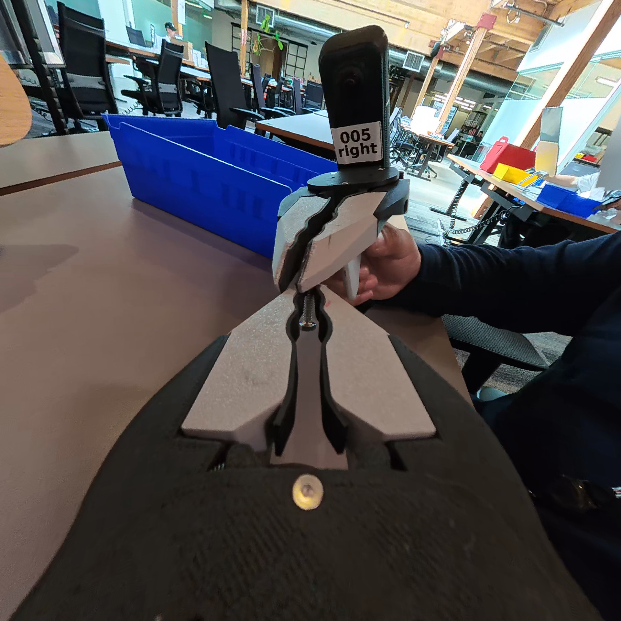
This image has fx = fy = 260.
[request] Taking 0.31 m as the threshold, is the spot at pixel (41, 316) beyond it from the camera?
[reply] no
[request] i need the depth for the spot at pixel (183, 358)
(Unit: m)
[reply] 0.211 m
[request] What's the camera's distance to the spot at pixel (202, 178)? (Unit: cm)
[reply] 32.2 cm
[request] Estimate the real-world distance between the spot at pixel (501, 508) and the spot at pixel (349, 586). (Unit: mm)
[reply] 34 mm
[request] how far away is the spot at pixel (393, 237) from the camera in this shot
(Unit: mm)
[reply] 230 mm
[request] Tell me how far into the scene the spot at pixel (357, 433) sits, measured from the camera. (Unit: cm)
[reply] 6.7 cm
